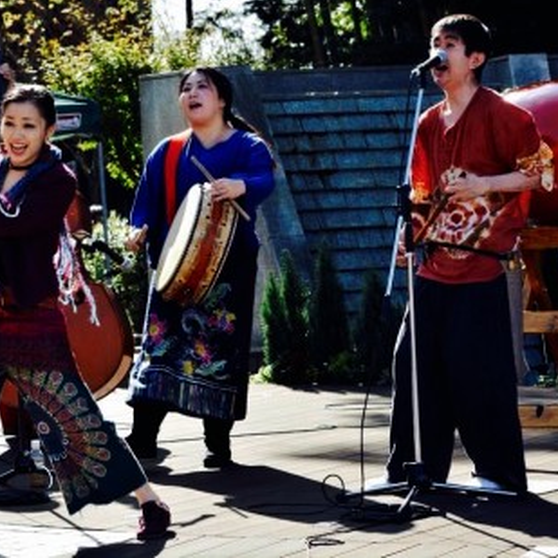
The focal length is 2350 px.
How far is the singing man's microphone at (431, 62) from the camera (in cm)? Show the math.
Opposite edges: (411, 71), (447, 56)
Actual span parallel to the image plane: about 15.6 cm
Apparent span = sqrt((447 - 411)^2 + (71 - 56)^2) = 39 px
Depth = focal length * actual span / apparent span = 2350 * 15.6 / 39 = 940.0 cm
